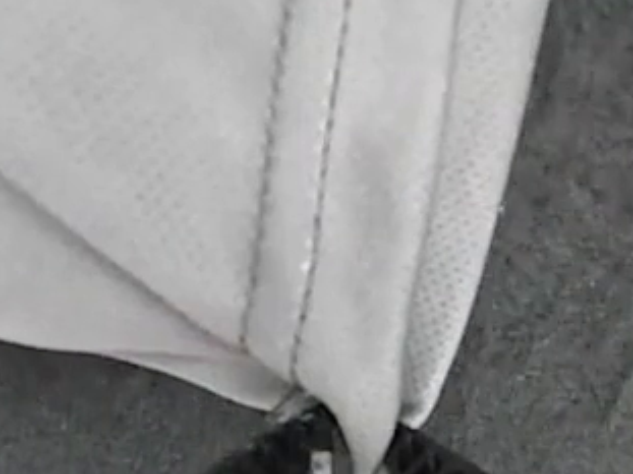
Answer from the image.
Q1. Is point 605,399 at less than 0.077 m from the camera?
A1. No.

Q2. Which is nearer to us in this shot, point 595,365 or the grey shirt at 153,78? Reply in plain English.
A2. Comparing point 595,365 and the grey shirt at 153,78, the smaller distance from the camera belongs to the grey shirt at 153,78.

Q3. Would you say point 53,393 lies more than 0.3 m from where the camera is?
A3. No.

Q4. Is the distance from the camera to point 568,397 smaller than the distance from the camera to point 123,41?
A4. No.

Q5. distance from camera to point 391,442? Reply in plain English.
A5. From where the picture was taken, point 391,442 is about 0.129 m away.

Q6. Estimate the true distance between the grey shirt at 153,78 and point 605,399. Reply in plain English.
A6. The straight-line distance between the grey shirt at 153,78 and point 605,399 is 0.102 m.

Q7. What's the distance to point 353,110 from the camera position? Reply in plain English.
A7. In camera coordinates, point 353,110 has a depth of 0.137 m.

